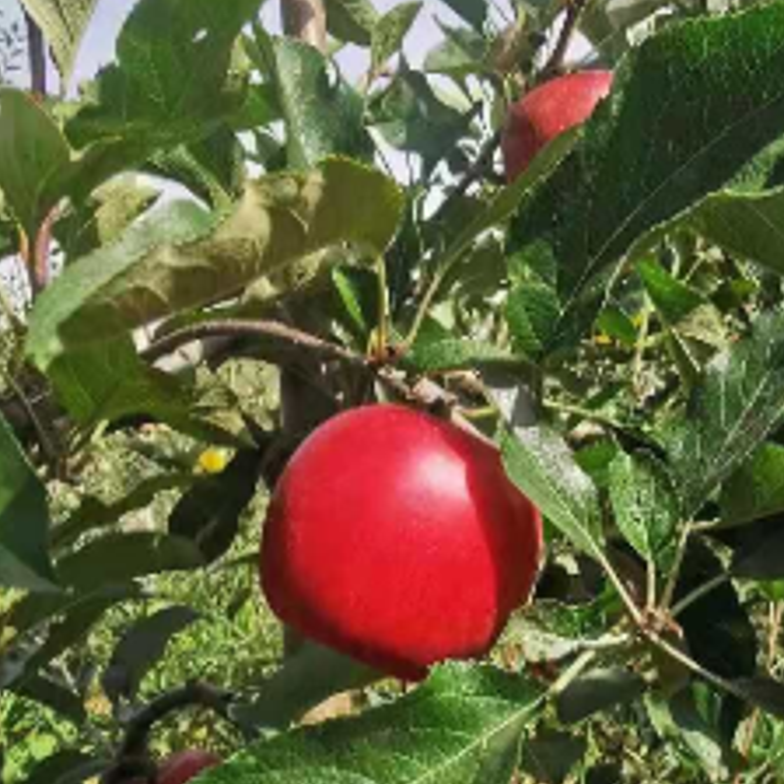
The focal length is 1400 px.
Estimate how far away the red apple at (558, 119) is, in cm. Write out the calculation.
Edges: (502, 161), (611, 72)
Actual span ≈ 6.2 cm
Span in the image = √((611 - 502)² + (161 - 72)²) = 141 px
Depth = focal length · actual span / span in the image = 1400 · 6.2 / 141 = 61.6 cm
